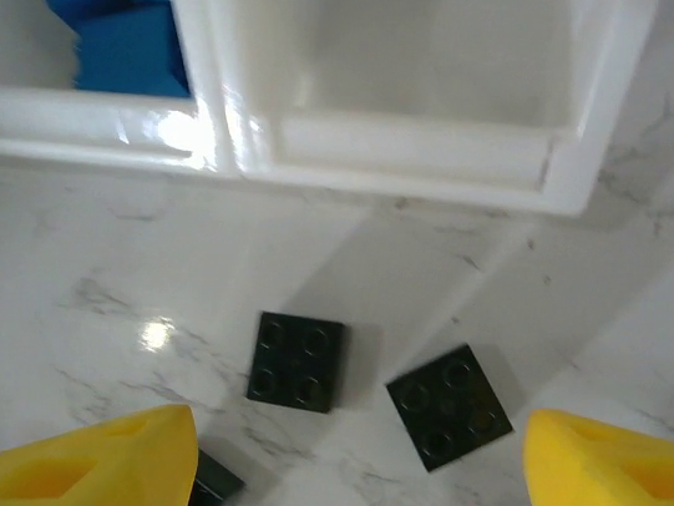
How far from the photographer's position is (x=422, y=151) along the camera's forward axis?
0.16m

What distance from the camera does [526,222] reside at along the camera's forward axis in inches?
7.32

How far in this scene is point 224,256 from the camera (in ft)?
0.68

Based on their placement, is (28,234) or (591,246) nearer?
(591,246)

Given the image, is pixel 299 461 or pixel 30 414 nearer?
pixel 299 461

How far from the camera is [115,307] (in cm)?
21.2

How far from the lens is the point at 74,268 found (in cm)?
21.9

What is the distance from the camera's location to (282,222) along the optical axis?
205mm

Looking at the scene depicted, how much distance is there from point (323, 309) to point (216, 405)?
2.22 inches

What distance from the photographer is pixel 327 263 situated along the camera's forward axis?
0.20m

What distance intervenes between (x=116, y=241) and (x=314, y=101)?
106mm

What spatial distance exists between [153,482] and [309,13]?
0.639 ft

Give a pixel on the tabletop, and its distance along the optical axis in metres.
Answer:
[84,253], 0.220 metres

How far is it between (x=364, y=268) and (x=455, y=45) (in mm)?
102

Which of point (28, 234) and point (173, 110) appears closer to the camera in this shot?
point (173, 110)

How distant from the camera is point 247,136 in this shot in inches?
6.54

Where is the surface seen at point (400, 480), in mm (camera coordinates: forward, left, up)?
(177, -23, -82)

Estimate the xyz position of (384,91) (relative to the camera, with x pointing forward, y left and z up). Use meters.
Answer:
(0.205, -0.020, 0.068)
